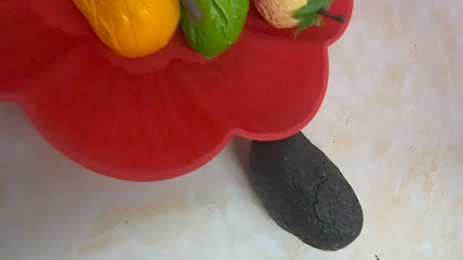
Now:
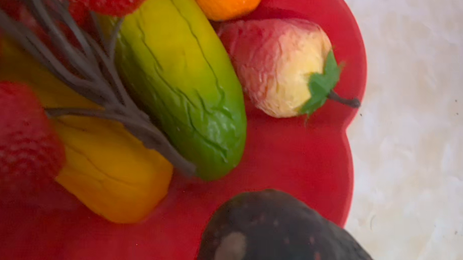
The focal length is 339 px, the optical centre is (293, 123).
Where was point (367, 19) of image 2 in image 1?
out of view
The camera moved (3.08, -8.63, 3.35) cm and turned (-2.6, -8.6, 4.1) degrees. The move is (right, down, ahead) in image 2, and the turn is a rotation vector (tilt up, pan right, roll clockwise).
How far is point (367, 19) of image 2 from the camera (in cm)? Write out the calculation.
Same point in image 1: out of view, so can't triangulate
Depth ~ 27.5 cm
